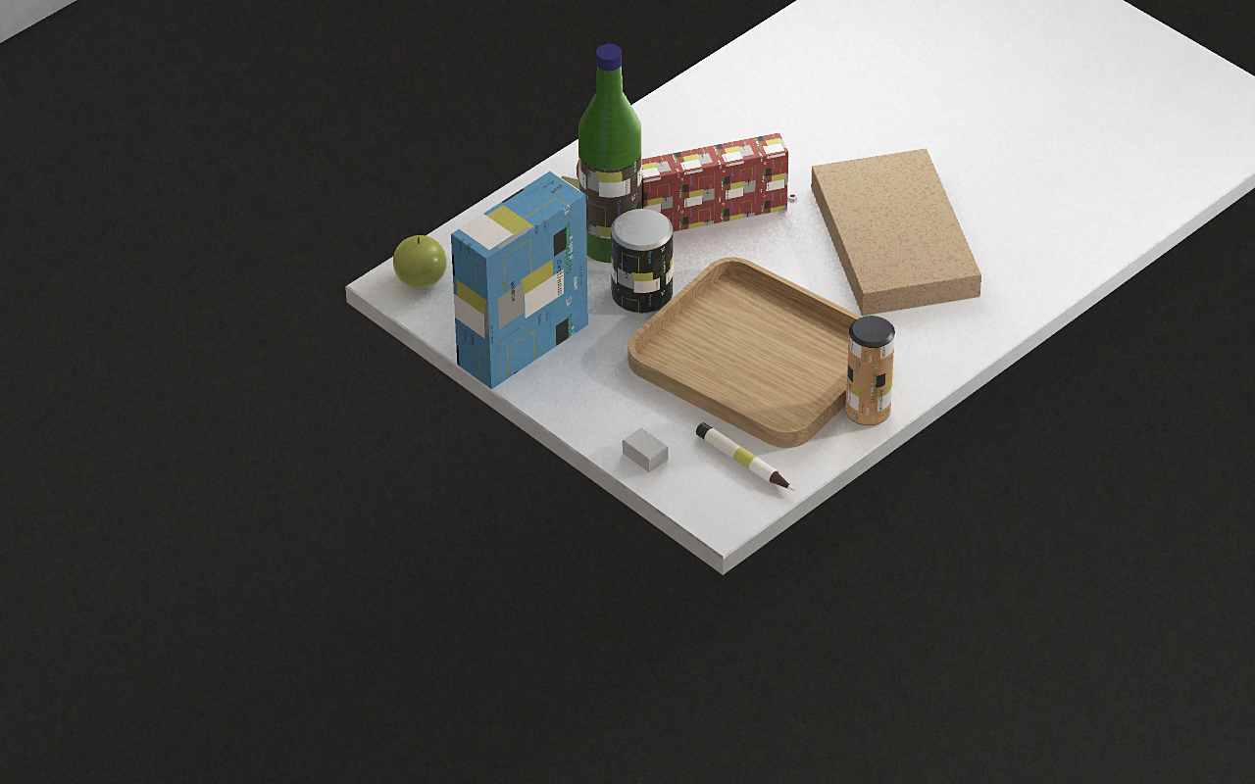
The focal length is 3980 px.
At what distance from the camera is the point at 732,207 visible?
4.91 metres

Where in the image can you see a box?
[718,181]

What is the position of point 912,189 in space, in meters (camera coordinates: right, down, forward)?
(0.351, -0.250, 4.908)

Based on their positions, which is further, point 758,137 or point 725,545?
point 758,137

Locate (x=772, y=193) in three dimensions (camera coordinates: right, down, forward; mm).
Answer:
(178, -245, 4912)

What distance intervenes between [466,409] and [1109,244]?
1116 millimetres

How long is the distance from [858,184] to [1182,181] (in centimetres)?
41.2

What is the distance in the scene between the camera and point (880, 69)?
5134 millimetres

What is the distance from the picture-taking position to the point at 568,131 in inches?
238.20

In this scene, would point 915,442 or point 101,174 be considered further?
point 101,174

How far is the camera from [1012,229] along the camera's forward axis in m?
4.91

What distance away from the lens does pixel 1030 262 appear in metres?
4.87

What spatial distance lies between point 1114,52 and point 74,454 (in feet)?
5.09

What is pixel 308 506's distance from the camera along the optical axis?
17.981 ft

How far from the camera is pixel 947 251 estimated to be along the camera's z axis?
4.83 metres

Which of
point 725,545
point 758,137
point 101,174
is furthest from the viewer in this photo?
point 101,174

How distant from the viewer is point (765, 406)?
4682 millimetres

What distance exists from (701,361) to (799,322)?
136mm
